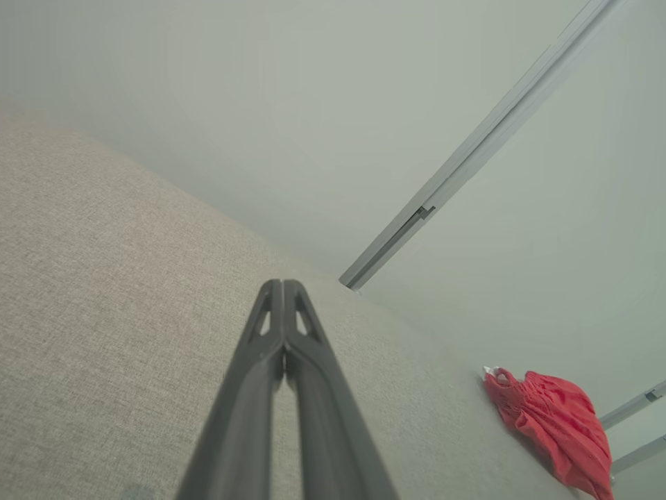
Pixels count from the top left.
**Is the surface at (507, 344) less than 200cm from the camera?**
yep

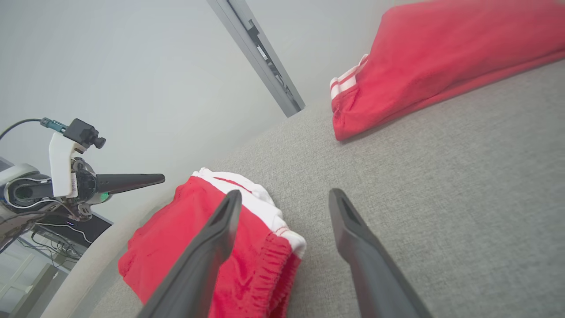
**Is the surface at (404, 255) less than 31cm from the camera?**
yep

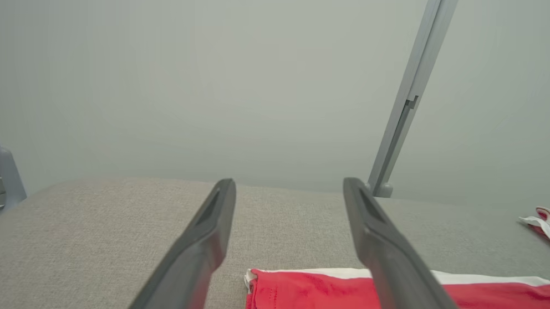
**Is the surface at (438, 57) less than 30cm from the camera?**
nope

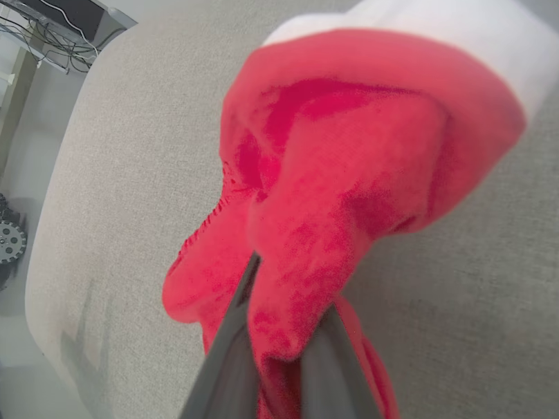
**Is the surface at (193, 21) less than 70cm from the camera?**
yep

